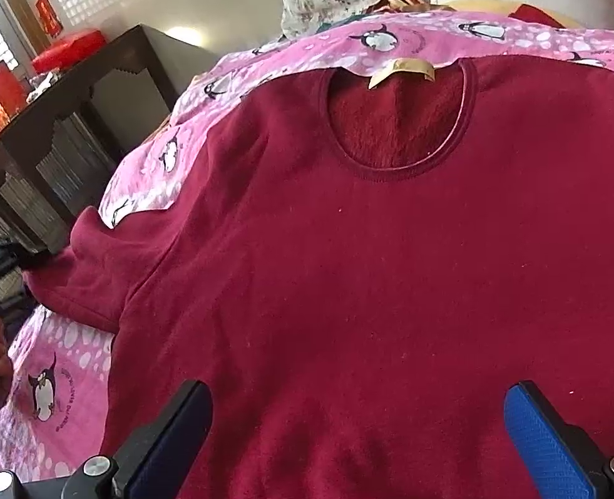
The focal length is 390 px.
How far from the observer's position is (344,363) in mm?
181

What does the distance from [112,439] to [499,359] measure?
0.23 m

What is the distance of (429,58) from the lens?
0.994 ft

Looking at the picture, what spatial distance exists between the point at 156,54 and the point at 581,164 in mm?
1898

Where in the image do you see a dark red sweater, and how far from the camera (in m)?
(411, 273), 0.189 m

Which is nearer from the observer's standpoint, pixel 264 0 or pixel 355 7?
pixel 355 7

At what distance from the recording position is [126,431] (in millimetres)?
205

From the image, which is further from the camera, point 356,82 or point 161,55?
point 161,55

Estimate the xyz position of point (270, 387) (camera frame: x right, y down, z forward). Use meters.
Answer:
(-0.020, 0.071, 0.191)

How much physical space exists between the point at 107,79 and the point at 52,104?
685 mm

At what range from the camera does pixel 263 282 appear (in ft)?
0.75

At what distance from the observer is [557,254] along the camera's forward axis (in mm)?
150

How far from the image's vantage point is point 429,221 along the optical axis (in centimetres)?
19.8

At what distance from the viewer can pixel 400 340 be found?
174 millimetres

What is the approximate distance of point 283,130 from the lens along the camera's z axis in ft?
0.87

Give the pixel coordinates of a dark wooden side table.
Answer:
(86, 98)

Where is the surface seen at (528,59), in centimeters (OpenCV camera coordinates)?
(14.4, -13.3, 20.7)

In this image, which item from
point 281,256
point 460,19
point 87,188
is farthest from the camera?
point 87,188

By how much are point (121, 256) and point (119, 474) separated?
24.7 centimetres
